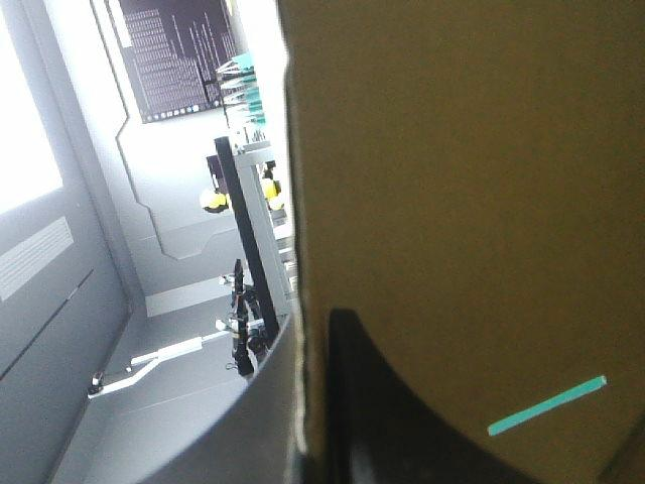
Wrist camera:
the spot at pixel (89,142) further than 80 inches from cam yes
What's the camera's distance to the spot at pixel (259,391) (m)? Looks like 0.082 metres.
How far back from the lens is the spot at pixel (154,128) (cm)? The spot at pixel (154,128) sits about 500.4 centimetres away.
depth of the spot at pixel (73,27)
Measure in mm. 4673 millimetres or so.
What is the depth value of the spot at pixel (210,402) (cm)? Looks like 367.1 centimetres.
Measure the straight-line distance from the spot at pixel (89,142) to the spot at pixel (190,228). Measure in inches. The distance is about 50.1 inches.
